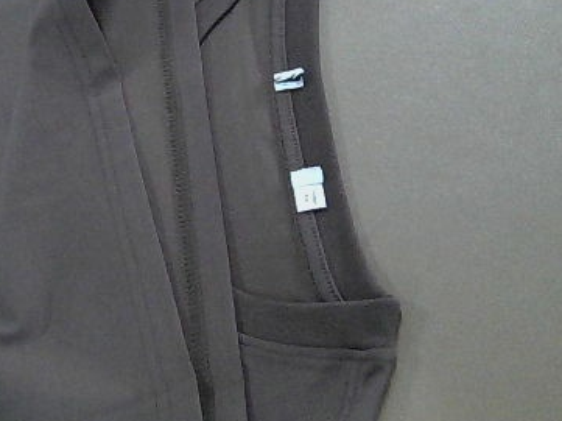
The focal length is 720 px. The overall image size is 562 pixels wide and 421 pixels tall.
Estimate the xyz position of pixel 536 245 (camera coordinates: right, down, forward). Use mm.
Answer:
(92, 13, 271)

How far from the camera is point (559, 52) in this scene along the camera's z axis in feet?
0.959

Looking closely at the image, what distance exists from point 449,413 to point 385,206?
3.22 inches

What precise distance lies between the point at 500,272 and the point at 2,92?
0.266 m

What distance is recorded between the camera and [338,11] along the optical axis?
0.330 m

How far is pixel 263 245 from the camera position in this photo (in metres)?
0.301

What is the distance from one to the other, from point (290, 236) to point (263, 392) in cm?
6.3

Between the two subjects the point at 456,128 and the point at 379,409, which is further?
the point at 456,128

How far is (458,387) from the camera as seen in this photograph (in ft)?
0.863

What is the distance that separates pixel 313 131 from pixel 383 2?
0.221 ft

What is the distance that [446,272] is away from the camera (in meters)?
0.278

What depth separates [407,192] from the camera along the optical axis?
0.958 ft

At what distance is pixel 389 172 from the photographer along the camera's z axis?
0.975 feet

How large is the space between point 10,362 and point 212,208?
11.6 cm

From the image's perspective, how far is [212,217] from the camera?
313mm

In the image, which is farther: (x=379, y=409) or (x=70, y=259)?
(x=70, y=259)

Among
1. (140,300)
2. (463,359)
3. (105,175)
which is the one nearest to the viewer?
(463,359)

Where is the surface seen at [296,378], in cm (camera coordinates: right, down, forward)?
(0.6, 6.4, 28.0)

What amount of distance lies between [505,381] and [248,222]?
11.7 cm

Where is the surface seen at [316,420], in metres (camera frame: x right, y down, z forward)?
(0.013, 0.078, 0.272)

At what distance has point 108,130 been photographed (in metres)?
0.345

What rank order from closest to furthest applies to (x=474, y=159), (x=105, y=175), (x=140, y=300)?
1. (x=474, y=159)
2. (x=140, y=300)
3. (x=105, y=175)

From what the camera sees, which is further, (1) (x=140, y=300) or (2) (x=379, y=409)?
(1) (x=140, y=300)
